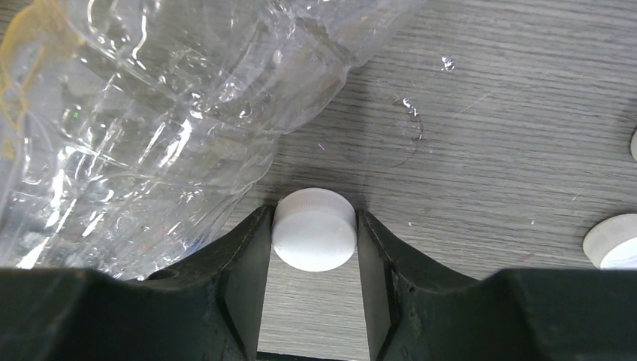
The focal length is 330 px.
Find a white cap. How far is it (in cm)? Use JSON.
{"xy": [315, 214], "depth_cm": 13.8}
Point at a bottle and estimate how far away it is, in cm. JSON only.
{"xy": [158, 88], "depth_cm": 12.2}
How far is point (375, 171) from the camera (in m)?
0.137
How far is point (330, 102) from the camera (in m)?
0.122
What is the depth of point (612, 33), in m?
0.105
